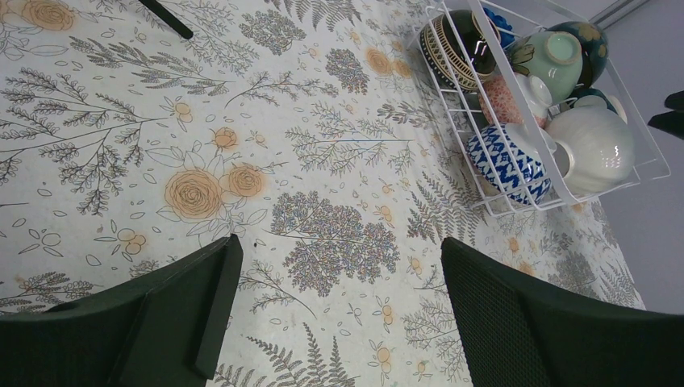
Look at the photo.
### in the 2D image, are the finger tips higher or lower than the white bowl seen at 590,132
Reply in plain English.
The finger tips are lower in the 2D image.

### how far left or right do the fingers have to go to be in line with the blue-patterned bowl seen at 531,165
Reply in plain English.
Laterally, the blue-patterned bowl seen at 531,165 lies away from the gripper tips by 20.8 cm right.

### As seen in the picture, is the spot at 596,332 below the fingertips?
Yes.

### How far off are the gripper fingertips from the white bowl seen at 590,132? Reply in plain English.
The distance separating the white bowl seen at 590,132 from the fingertips is 42.8 cm.

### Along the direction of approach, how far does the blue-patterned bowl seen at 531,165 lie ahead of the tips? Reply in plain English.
The axial distance from the jaws to the blue-patterned bowl seen at 531,165 is 18.9 cm.

